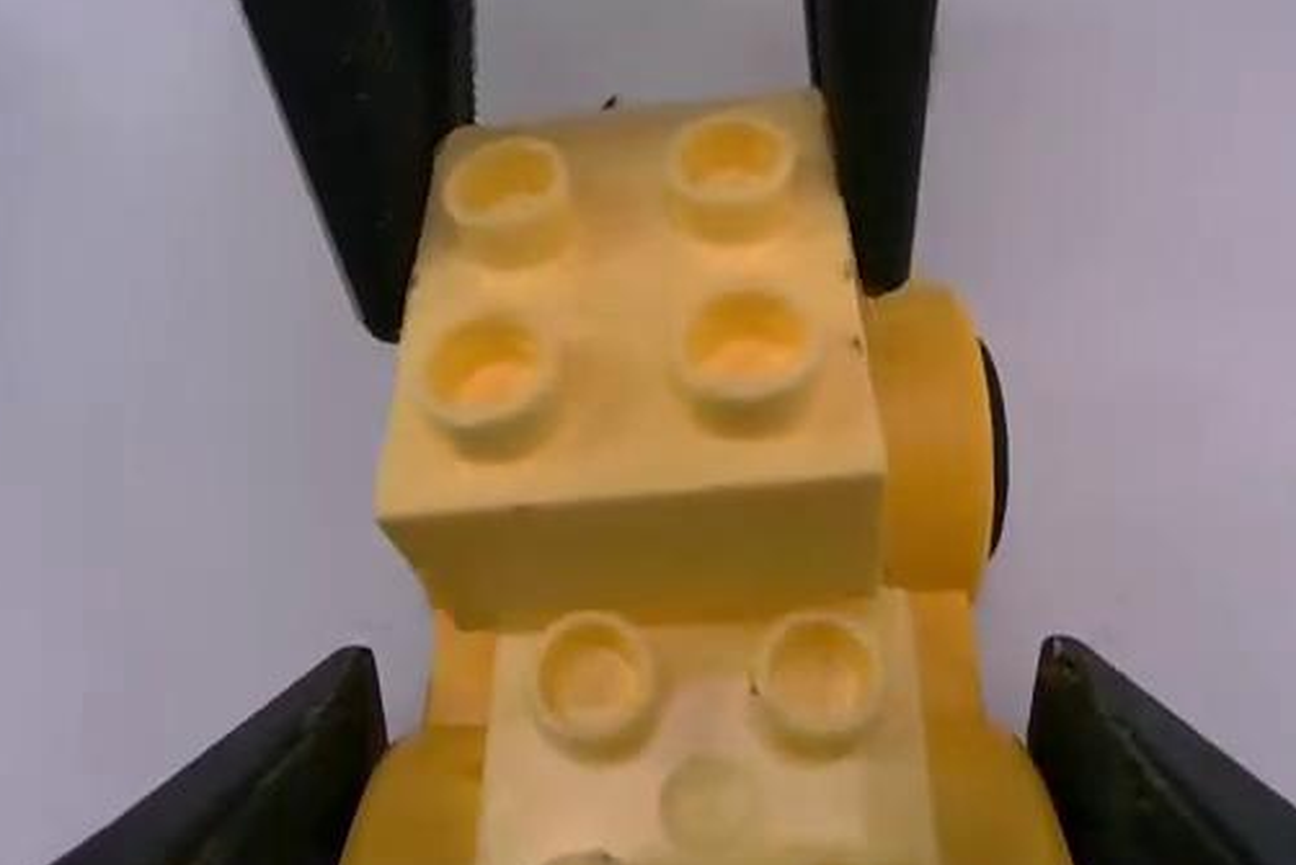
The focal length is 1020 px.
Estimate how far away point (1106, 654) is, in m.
0.113
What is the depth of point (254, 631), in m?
0.116
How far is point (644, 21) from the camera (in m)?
0.174
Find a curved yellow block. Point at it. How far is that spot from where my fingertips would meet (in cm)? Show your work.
Where the fingertips would meet: at (712, 703), depth ≈ 9.5 cm
Curved yellow block: at (922, 339), depth ≈ 9.8 cm
Forward = object depth − fingertip depth = 9.8 − 9.5 = 0.3 cm
Right of the fingertips ≈ 2.0 cm
Down from the fingertips ≈ -3.4 cm
Distance = √(forward² + right² + down²) = √(0.3² + 2.0² + (-3.4)²) = 4.0 cm
